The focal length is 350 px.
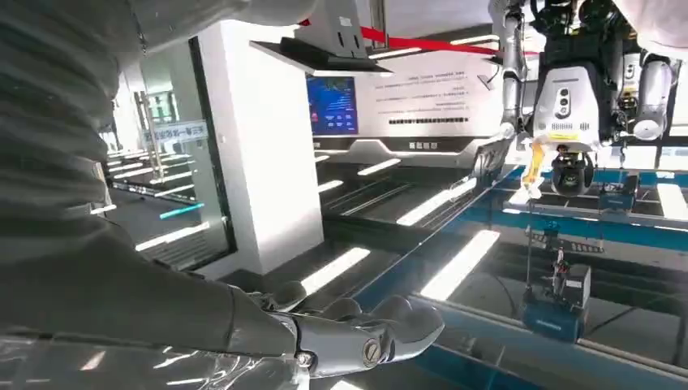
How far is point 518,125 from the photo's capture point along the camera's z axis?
74.42 inches

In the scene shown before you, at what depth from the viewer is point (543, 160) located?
178.6 cm
